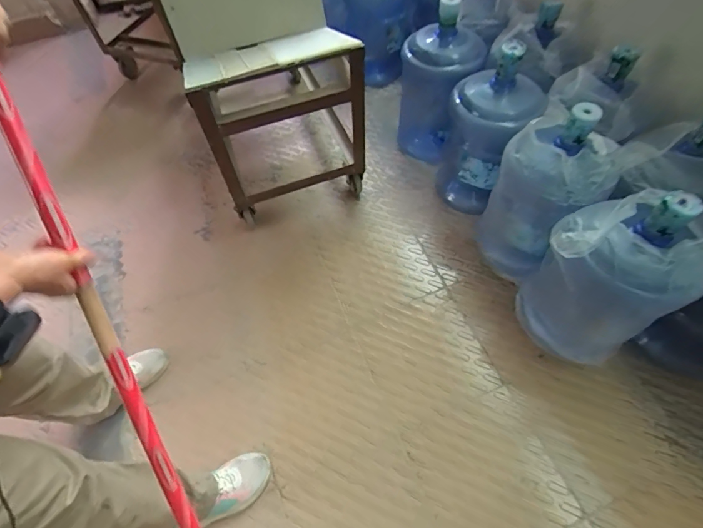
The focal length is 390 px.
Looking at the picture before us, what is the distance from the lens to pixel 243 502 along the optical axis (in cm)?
86.2

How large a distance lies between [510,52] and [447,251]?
0.564 metres

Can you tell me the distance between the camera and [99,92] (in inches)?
81.65

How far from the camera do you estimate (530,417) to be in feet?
3.166

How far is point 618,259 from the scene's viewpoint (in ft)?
2.415

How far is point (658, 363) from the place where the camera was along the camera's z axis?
102.0cm

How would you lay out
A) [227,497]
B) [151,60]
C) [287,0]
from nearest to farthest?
[227,497] < [287,0] < [151,60]

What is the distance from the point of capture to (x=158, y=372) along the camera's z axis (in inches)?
41.34

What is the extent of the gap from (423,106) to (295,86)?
29.10 inches

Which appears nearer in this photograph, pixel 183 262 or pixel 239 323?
pixel 239 323

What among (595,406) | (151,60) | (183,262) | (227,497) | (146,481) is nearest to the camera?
(146,481)

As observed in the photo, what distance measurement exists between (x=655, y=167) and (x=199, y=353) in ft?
4.119

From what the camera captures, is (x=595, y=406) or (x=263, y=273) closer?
(x=595, y=406)

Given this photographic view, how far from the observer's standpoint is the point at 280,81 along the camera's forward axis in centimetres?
178.0

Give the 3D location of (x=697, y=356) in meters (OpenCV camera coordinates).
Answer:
(0.827, 0.221, 0.923)

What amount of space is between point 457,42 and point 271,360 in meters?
1.106

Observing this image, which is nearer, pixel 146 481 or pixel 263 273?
pixel 146 481

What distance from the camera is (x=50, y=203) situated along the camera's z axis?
0.510 metres

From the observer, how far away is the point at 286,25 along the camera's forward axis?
3.702 ft

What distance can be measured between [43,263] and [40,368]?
11.63 inches

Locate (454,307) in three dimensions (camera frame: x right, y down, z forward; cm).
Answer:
(30.1, 12.7, 112.9)

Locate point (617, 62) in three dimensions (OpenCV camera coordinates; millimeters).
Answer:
(669, -507, 969)

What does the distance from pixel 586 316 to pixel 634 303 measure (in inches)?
4.46
